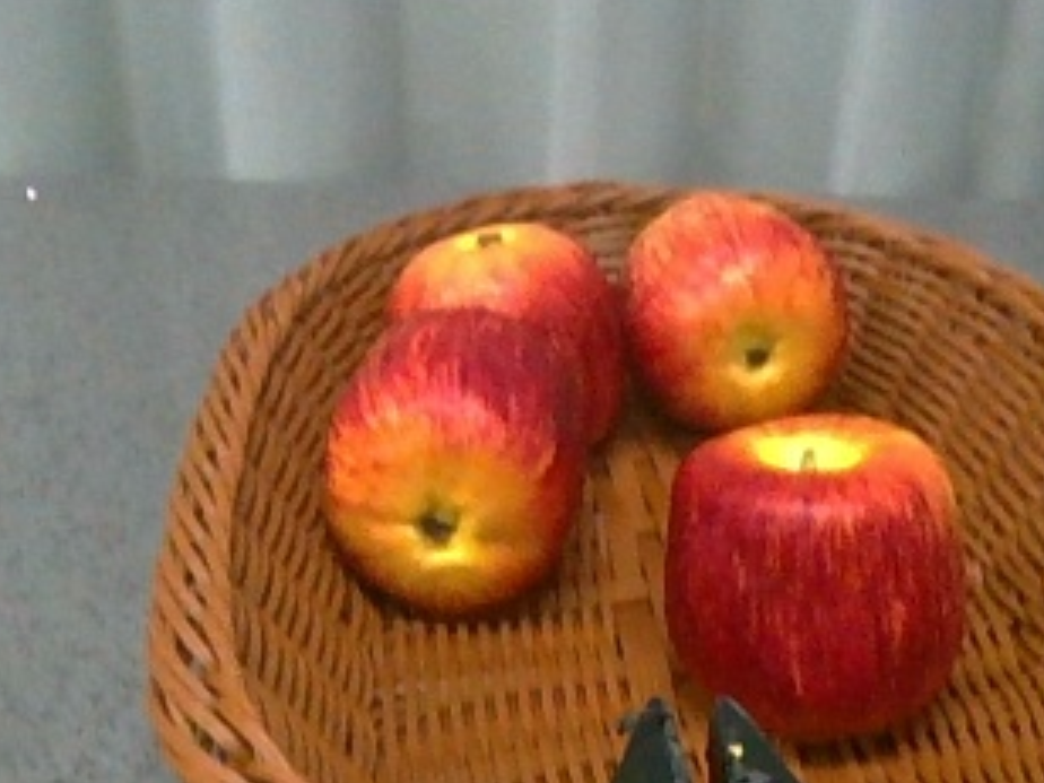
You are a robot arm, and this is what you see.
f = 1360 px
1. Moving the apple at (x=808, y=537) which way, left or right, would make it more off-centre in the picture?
right
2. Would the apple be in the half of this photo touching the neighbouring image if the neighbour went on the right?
yes
